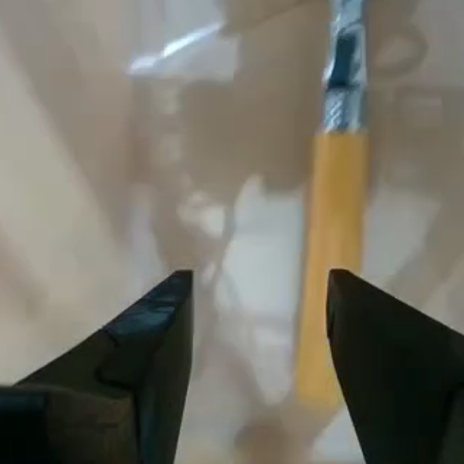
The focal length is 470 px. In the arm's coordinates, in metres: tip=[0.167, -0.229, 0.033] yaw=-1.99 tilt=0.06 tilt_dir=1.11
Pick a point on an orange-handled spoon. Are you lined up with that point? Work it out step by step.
Orange-handled spoon: pixel (339, 242)
Going straight down, the gripper lands at: (254, 230)
Gap right in the image ≈ 0.025 m
Gap up in the image ≈ 0.000 m
Image right, in the arm's axes = (cos(yaw), sin(yaw)) = (cos(-1.99), sin(-1.99)) = (-0.407, -0.913)
Image up, in the arm's axes = (-sin(yaw), cos(yaw)) = (0.913, -0.407)
Move = gap right × image right + gap up × image up = 0.025 × (-0.407, -0.913) + 0.000 × (0.913, -0.407) = (-0.010, -0.023) m
Goal = tip + move = (0.167, -0.229) + (-0.010, -0.023) = (0.157, -0.252) m
Length of the move = √((-0.010)² + (-0.023)²) = 0.025 m
Lined up (within 0.02 m)? 0.025 ≥ 0.02, so no
